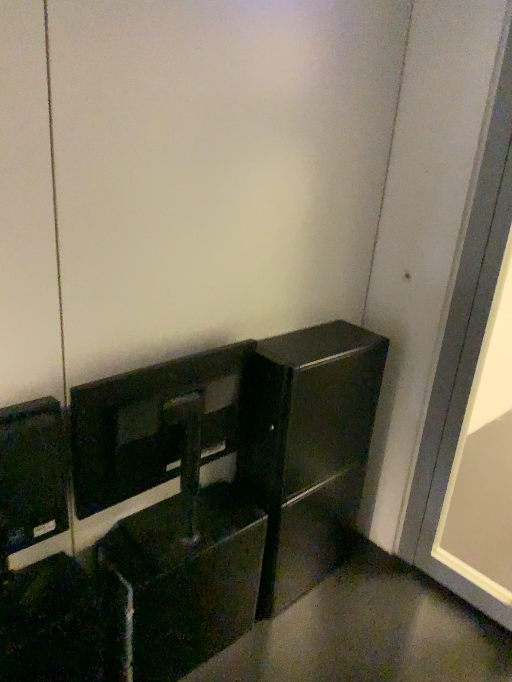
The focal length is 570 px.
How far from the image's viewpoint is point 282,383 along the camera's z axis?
5.30ft

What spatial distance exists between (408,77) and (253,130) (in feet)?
2.09

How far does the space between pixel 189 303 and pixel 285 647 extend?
114cm

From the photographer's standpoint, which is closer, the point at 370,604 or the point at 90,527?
the point at 90,527

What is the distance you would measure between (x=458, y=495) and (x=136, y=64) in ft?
7.66

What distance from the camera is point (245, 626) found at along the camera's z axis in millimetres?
1868

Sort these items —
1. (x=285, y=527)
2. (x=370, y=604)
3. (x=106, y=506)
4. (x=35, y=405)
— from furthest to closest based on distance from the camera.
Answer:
(x=370, y=604) → (x=285, y=527) → (x=106, y=506) → (x=35, y=405)

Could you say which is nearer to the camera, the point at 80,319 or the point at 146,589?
the point at 80,319

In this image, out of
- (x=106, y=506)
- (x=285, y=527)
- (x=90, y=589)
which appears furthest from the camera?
(x=285, y=527)

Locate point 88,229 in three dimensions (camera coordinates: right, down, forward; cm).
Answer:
(-37, -23, 125)

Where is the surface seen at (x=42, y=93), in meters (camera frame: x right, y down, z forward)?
(-0.41, -0.47, 1.10)

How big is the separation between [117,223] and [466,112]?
108 cm

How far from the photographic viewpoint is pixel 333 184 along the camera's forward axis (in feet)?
5.72

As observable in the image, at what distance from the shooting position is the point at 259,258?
1636mm

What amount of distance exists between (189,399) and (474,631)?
4.31 ft

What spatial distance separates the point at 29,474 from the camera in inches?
47.8

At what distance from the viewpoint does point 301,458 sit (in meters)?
1.74

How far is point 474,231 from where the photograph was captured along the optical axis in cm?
172

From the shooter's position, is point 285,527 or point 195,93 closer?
point 195,93

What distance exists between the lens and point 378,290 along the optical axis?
201 cm

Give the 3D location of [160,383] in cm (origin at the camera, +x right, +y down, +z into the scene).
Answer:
(-24, 13, 145)

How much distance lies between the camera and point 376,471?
7.18ft

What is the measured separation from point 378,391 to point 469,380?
1.12 ft
